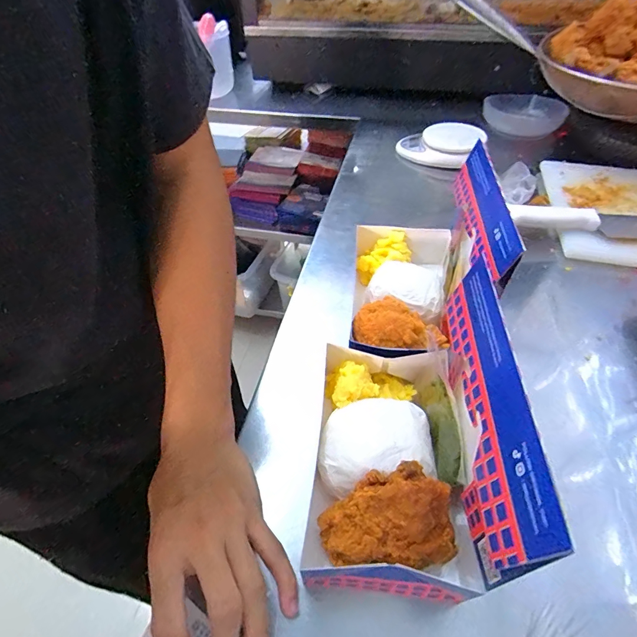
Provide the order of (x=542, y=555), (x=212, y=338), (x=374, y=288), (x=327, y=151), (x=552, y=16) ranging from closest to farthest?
(x=542, y=555), (x=212, y=338), (x=374, y=288), (x=552, y=16), (x=327, y=151)

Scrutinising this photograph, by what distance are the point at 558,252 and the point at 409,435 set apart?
1.217ft

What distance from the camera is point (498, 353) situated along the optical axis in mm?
215

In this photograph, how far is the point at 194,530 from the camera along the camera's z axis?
0.250 meters

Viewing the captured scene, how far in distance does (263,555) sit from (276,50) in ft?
3.484

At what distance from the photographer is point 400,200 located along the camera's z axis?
0.949 meters

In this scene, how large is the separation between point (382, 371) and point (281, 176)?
1079 millimetres

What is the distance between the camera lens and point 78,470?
0.354 m

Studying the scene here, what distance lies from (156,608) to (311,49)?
1.082m

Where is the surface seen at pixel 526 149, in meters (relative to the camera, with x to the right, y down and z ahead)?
(0.429, -0.349, 0.785)

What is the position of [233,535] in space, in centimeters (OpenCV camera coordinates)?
(-5.8, 14.8, 25.9)

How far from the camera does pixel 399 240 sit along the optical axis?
1.509ft

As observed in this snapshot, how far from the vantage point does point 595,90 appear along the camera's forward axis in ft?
1.869

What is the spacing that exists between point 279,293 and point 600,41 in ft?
3.089

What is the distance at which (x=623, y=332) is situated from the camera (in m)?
0.452

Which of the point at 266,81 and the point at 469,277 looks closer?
the point at 469,277

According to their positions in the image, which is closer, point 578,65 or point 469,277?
point 469,277

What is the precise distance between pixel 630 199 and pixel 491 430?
563mm

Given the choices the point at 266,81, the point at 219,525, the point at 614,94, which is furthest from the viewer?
the point at 266,81

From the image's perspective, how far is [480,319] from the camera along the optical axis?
24.0 centimetres

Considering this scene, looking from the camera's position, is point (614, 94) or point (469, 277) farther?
point (614, 94)

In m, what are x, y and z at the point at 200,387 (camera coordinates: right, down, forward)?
(-0.094, 0.055, 0.302)

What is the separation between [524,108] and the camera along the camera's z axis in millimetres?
790
